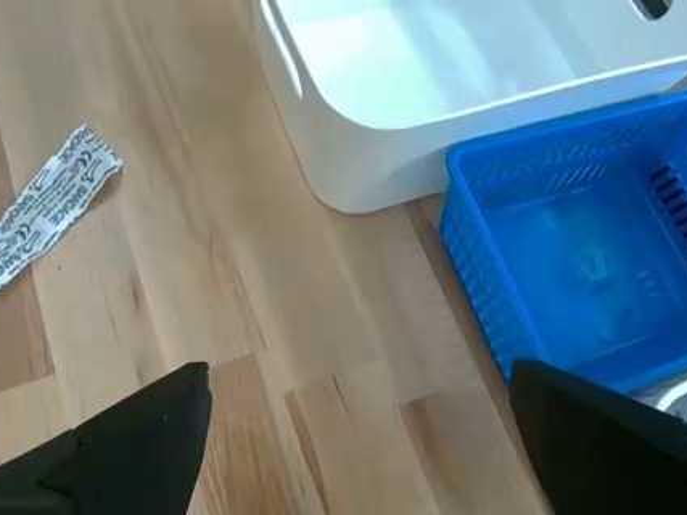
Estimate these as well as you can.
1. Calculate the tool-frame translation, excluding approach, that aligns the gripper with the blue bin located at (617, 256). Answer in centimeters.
right 14.3 centimeters, down 2.3 centimeters
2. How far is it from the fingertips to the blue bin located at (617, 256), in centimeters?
~21.8 centimeters
